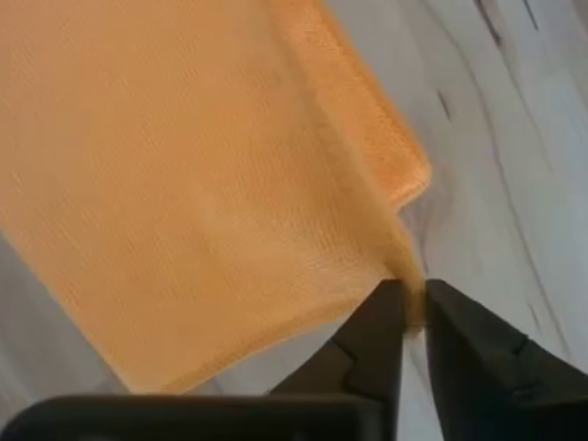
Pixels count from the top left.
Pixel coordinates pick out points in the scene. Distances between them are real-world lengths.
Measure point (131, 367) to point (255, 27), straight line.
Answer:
It comes to 12.8 cm.
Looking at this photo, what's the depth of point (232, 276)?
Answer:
Roughly 17.1 cm from the viewpoint.
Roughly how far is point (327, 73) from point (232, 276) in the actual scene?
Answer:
I get 7.8 cm.
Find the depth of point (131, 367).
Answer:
Point (131, 367) sits about 18.1 cm away.
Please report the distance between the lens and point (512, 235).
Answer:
I'd say 21.0 cm.
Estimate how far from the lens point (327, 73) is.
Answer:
The camera is 16.7 cm from point (327, 73).
